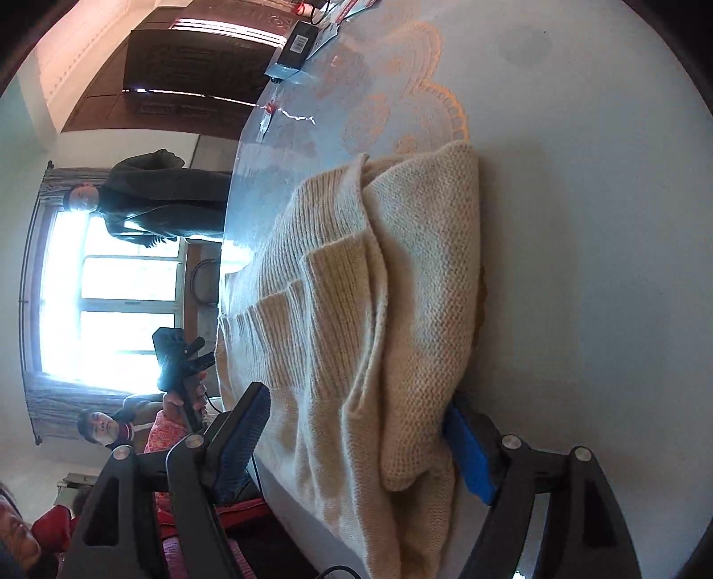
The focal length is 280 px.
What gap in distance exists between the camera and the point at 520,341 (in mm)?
88

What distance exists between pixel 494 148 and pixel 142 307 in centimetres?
292.0

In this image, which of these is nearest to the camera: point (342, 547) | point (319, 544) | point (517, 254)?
point (517, 254)

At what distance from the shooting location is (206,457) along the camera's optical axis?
6.7 cm

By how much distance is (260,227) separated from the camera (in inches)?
14.94

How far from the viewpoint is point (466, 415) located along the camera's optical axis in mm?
85

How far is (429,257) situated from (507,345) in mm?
46

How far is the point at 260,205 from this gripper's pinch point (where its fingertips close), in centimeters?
35.7

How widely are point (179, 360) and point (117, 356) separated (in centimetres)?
244.3

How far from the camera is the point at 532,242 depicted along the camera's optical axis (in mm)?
83

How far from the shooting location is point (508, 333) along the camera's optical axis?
0.092 metres

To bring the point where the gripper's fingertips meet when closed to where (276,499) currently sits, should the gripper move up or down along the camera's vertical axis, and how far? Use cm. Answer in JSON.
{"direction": "down", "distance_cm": 24.2}

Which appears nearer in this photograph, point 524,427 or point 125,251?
point 524,427

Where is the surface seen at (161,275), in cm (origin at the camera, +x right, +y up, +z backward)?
(-188.5, 36.6, -224.9)

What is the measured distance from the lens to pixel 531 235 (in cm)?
8.3

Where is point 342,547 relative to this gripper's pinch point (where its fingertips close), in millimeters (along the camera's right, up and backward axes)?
(-8, -182, -54)

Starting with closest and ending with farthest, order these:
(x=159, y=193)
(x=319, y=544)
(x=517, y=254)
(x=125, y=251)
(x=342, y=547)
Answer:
(x=517, y=254)
(x=342, y=547)
(x=319, y=544)
(x=159, y=193)
(x=125, y=251)

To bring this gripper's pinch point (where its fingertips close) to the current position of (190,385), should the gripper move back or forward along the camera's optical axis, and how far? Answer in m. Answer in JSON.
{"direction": "forward", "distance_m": 0.321}

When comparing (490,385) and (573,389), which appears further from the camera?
(490,385)

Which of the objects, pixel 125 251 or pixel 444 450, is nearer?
pixel 444 450

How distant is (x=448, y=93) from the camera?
0.108 metres

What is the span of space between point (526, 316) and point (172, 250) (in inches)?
116.47

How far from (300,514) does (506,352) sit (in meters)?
0.306

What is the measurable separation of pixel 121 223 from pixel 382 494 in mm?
1705

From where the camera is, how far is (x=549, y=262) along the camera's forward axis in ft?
0.256

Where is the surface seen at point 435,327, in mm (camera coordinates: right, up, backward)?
(30, -6, -95)

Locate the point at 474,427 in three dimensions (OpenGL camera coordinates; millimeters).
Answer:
(41, -38, -78)
